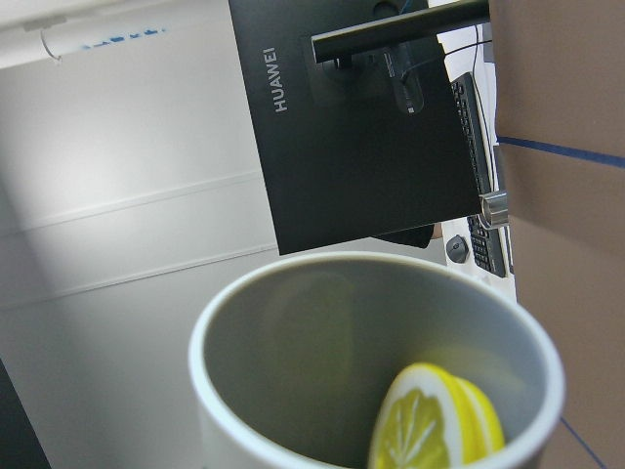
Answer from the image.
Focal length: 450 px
Operator: The surface at (465,167) and the surface at (79,291): distance? Roughly is fine.
Robot: approximately 2667mm
Operator: Compare the surface at (196,346) with the surface at (236,249): which one is closer to the camera?
Robot: the surface at (196,346)
Operator: Is the surface at (88,270) nearer the camera than the surface at (288,126), or is it the reverse?
Robot: the surface at (288,126)
